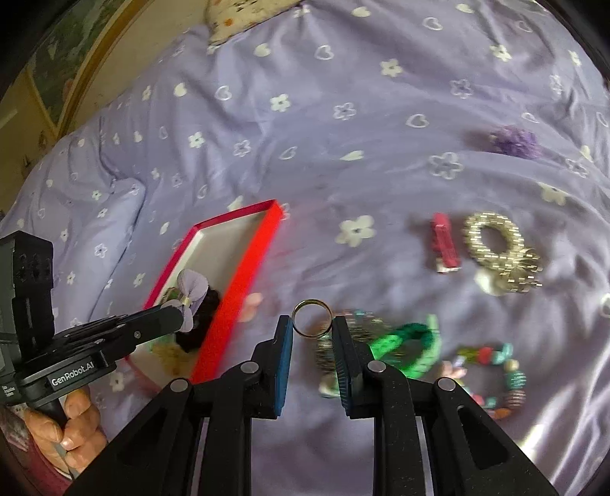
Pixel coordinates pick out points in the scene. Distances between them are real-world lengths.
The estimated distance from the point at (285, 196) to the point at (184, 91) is 42.6 cm.
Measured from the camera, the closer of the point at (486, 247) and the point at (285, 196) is the point at (486, 247).
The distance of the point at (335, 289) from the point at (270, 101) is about 43.9 cm.
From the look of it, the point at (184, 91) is 40.7 cm from the camera.
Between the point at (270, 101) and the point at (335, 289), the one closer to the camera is the point at (335, 289).
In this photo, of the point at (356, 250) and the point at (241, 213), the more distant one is the point at (241, 213).
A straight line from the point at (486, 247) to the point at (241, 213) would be 33.8 cm long.
